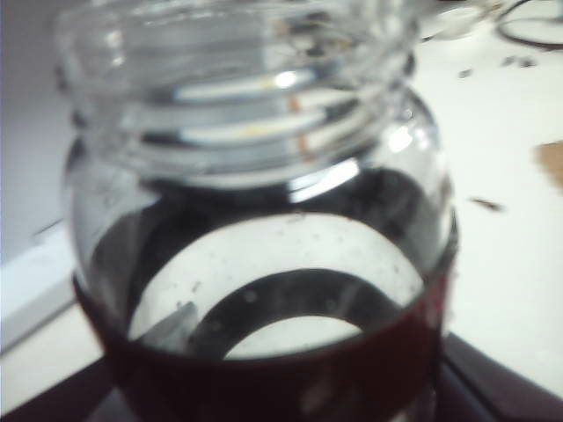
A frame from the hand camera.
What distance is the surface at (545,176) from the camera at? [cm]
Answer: Somewhere near 21.9 cm.
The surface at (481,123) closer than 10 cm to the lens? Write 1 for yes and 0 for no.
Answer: 0
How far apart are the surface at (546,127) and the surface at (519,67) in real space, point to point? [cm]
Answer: Best guess: 9.9 cm.
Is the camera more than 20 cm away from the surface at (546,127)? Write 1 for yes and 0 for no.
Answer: 1
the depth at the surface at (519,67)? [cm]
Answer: Around 32.5 cm.
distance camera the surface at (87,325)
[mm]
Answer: Its depth is about 203 mm.
